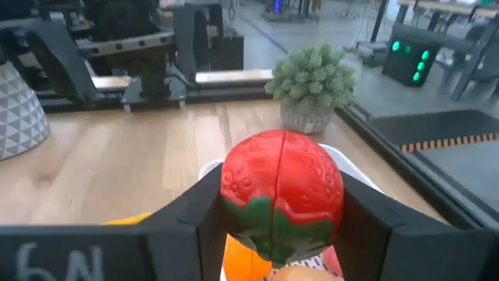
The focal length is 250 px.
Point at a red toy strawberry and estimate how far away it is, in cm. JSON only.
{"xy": [282, 194], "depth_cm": 7.1}
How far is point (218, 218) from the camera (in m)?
0.079
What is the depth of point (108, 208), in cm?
30.5
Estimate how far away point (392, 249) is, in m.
0.061
